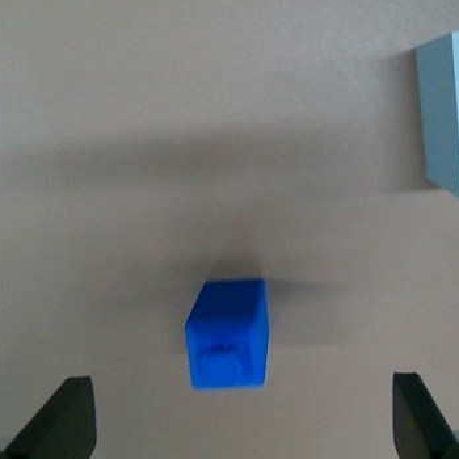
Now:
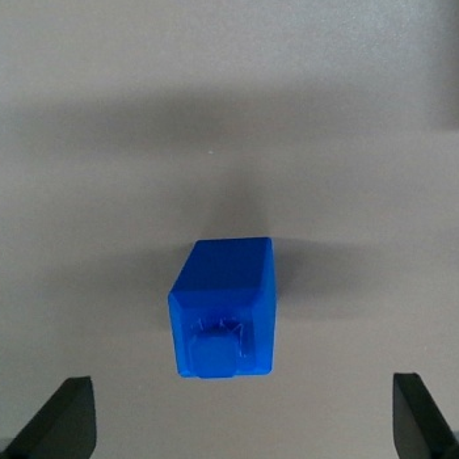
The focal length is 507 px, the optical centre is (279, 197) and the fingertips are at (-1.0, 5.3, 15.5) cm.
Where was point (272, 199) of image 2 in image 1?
[264, 249]
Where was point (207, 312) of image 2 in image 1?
[214, 337]
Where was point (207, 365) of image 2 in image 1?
[215, 379]
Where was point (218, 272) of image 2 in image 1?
[222, 305]
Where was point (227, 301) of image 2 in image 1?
[230, 328]
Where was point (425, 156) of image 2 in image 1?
[383, 213]
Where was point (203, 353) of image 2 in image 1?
[211, 369]
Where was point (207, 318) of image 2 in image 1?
[214, 341]
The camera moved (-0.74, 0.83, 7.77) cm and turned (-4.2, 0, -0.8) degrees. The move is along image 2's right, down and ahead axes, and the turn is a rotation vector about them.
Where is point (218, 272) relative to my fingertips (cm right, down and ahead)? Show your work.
In image 1: (222, 305)
Lens distortion: small
With the camera's turn undone = (222, 305) rotated by (4.2, 0, 0.8) degrees = (221, 266)
Parallax in y = 266 - 272 = -6 px, too small to triangulate
Depth by eye ≈ 25.3 cm
Right of the camera = (x - centre x) × depth / focal length = (218 - 279) × 25.3 / 507 = -3.0 cm
Down from the camera = (y - centre y) × depth / focal length = (272 - 197) × 25.3 / 507 = 3.7 cm
Offset = (right, down, depth) - fingertips = (-3.0, 3.7, 25.3) - (-1.0, 5.3, 15.5) = (-2.0, -1.6, 9.8) cm
If I closed now, would that point be between the fingertips? no
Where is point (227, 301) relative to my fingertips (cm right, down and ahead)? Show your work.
In image 1: (230, 328)
Lens distortion: small
With the camera's turn undone = (230, 328) rotated by (4.2, 0, 0.8) degrees = (229, 288)
Parallax in y = 288 - 301 = -13 px
Pixels from centre = 288 - 197 = 91 px
Depth = (focal length × move down - pixels from centre × move ahead) / parallax = (507 × 0.83 - 91 × 7.77) / (-13) = (420.81 - 707.07) / (-13) = -286.26 / (-13) = 22.0 cm
Right of the camera = (x - centre x) × depth / focal length = (227 - 279) × 22.0 / 507 = -2.3 cm
Down from the camera = (y - centre y) × depth / focal length = (301 - 197) × 22.0 / 507 = 4.5 cm
Offset = (right, down, depth) - fingertips = (-2.3, 4.5, 22.0) - (-1.0, 5.3, 15.5) = (-1.3, -0.8, 6.5) cm
If I closed now, would that point be between the fingertips? no
